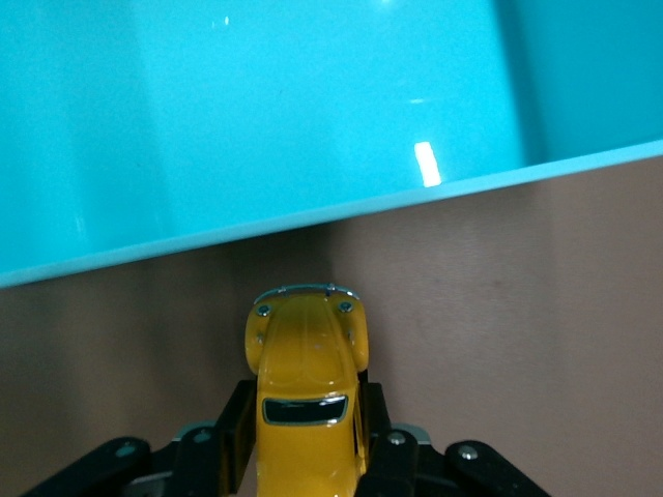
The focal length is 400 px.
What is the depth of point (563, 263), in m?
0.201
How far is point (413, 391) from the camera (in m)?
0.205
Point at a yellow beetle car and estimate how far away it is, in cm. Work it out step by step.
Location: (307, 335)
Edges: (257, 390), (358, 390)
Size in the image = 358 − 257 = 101 px
Physical size ≈ 3.4 cm
Depth = focal length × physical size / size in the image = 400 × 3.4 / 101 = 13.5 cm
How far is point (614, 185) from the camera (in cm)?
19.9
